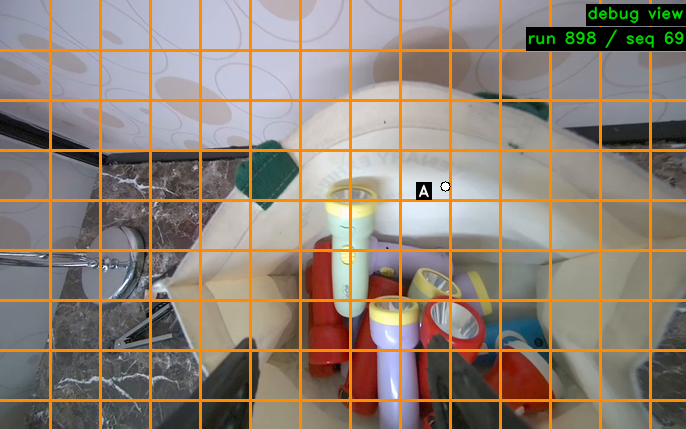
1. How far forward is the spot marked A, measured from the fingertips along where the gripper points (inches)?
4.9
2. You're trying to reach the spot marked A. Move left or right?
right
